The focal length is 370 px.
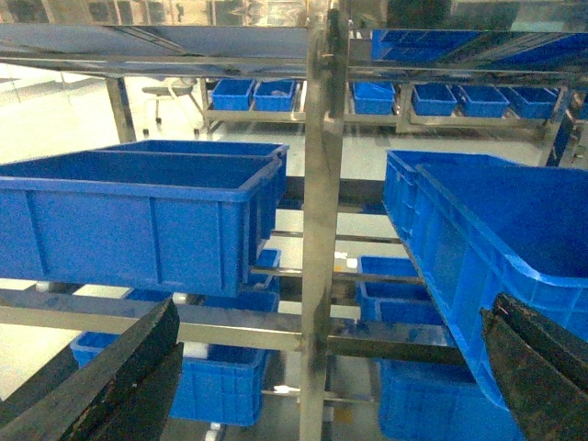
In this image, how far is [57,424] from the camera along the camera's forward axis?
61mm

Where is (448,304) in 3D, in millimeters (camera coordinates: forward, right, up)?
(527, 207, -108)

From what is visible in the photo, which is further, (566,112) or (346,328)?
(566,112)

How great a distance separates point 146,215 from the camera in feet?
1.719

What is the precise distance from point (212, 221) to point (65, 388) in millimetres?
458

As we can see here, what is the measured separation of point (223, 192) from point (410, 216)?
450 millimetres

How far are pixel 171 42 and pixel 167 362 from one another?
50.0 cm

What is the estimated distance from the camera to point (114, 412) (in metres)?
0.070

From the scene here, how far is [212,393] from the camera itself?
793 mm

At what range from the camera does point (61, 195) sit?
1.738ft

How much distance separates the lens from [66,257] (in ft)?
1.865

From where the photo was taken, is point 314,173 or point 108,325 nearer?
point 314,173

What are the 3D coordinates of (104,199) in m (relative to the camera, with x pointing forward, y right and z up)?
(0.524, -0.281, 0.041)

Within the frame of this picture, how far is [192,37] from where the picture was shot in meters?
0.441

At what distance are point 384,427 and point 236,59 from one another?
784 millimetres

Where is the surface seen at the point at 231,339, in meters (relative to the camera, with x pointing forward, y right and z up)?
(0.528, -0.102, -0.158)

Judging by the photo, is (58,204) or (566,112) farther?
(566,112)

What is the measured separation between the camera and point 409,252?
74.7 cm

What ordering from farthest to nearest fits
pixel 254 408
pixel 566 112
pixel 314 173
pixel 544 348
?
pixel 566 112
pixel 254 408
pixel 314 173
pixel 544 348

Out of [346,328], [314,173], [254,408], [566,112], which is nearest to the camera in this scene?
[314,173]

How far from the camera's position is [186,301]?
22.51 inches

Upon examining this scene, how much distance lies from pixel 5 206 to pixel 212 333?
14.33 inches

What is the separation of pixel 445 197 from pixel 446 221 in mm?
37
